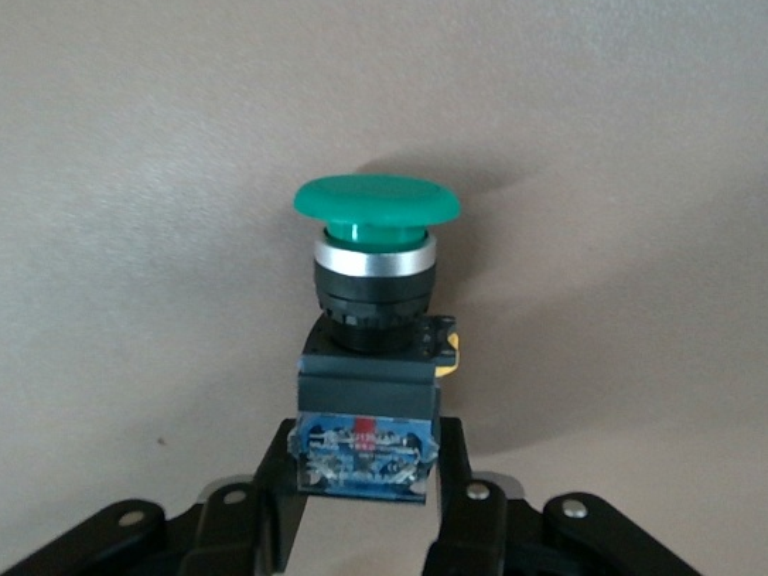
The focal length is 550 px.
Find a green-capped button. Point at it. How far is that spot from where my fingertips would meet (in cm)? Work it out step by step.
Where the fingertips would meet: pixel (371, 449), depth ≈ 16.4 cm
Green-capped button: pixel (378, 214), depth ≈ 11.8 cm
Ahead = object depth − fingertip depth = 11.8 − 16.4 = -4.6 cm
Right of the fingertips ≈ 0.4 cm
Down from the fingertips ≈ -6.8 cm
Distance = √(ahead² + right² + down²) = √((-4.6)² + 0.4² + (-6.8)²) = 8.2 cm
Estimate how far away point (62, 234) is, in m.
0.161
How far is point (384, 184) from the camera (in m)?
0.134
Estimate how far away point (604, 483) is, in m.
0.164
